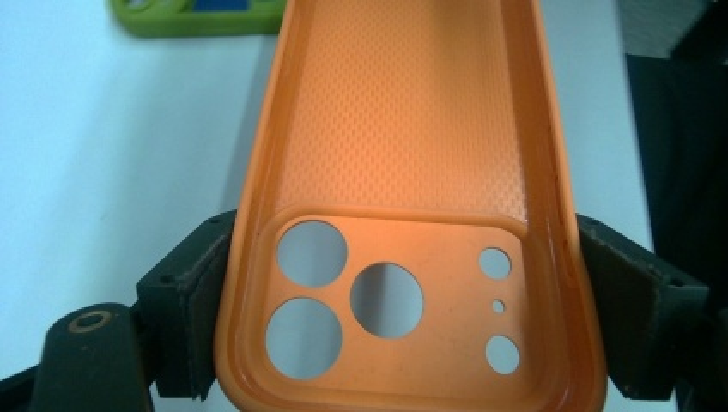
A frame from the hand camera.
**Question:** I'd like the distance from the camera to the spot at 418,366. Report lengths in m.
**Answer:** 0.079 m

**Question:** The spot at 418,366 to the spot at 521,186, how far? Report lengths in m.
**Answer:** 0.054 m

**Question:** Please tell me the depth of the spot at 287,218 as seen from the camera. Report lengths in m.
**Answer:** 0.093 m

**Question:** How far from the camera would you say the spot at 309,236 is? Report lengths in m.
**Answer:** 0.172 m

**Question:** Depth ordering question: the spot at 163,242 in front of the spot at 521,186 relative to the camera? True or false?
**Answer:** false

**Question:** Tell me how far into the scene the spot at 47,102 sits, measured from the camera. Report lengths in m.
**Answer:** 0.184 m

